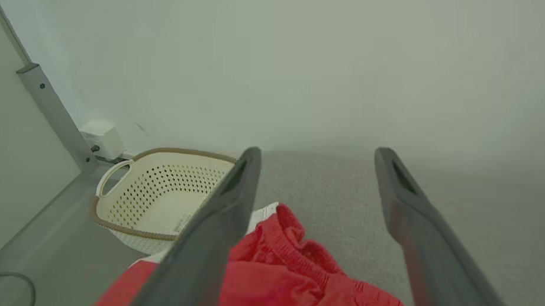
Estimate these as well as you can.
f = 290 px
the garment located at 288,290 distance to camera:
23.0 centimeters.
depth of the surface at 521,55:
32.9 centimeters.
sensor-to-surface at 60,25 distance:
60.6 centimeters.
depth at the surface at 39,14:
61.1 centimeters.
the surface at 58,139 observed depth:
75.3 centimeters.
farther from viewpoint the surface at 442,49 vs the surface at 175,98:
The surface at 175,98.
